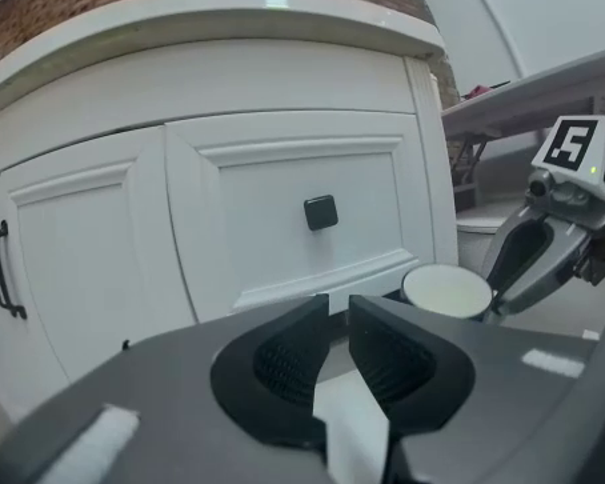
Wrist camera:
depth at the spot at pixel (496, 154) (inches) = 22.8
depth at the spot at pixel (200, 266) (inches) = 7.4
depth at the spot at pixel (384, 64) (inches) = 7.0
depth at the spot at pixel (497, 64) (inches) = 16.6
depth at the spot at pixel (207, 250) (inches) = 7.4
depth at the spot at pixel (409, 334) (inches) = 2.8
